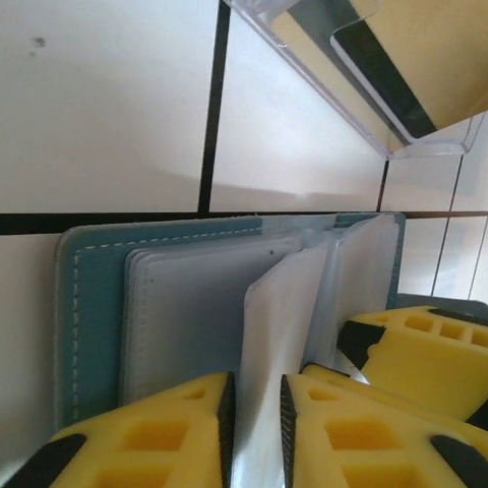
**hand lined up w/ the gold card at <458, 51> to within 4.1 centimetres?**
no

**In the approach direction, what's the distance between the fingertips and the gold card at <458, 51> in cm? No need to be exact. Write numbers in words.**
six centimetres

